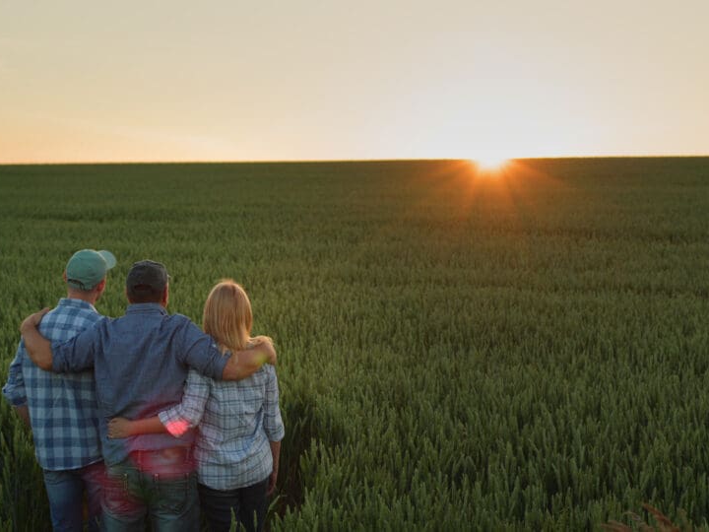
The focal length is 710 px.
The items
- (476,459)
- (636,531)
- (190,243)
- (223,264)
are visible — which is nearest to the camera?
(636,531)

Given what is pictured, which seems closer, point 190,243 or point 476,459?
point 476,459

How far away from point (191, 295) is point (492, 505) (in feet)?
21.8

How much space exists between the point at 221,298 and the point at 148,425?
25.5 inches

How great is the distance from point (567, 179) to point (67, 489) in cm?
3095

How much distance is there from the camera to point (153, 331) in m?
3.11

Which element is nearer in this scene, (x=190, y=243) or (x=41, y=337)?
(x=41, y=337)

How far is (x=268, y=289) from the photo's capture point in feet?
32.3

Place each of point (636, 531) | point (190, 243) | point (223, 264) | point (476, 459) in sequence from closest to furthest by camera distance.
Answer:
point (636, 531) < point (476, 459) < point (223, 264) < point (190, 243)

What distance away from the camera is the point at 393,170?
40.3 m

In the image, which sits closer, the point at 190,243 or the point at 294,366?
the point at 294,366

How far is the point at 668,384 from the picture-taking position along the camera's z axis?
5038mm

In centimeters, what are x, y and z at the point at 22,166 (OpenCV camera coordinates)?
(-2133, -642, 4625)

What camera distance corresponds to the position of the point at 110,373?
3135 millimetres

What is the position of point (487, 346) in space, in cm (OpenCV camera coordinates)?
(125, 75, 656)

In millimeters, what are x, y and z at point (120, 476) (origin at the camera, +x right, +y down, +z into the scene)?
(-1048, 944, 3214)

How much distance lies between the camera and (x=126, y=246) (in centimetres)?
1461

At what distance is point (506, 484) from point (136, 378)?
178cm

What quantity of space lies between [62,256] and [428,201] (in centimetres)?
1353

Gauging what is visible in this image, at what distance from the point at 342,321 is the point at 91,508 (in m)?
4.22

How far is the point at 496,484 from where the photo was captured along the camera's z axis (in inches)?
133

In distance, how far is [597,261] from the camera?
12.4 meters

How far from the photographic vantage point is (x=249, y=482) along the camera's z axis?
3215 millimetres
